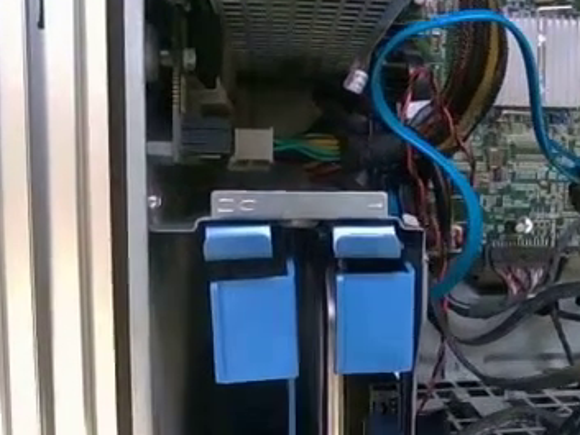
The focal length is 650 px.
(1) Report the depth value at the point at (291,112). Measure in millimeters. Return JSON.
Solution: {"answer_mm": 286}
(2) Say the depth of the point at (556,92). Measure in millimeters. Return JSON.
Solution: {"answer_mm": 289}
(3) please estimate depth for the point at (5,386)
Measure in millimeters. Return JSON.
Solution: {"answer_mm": 306}
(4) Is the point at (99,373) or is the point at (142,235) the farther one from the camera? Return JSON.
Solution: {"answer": "point at (99,373)"}
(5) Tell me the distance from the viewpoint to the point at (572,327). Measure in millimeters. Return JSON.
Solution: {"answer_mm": 310}
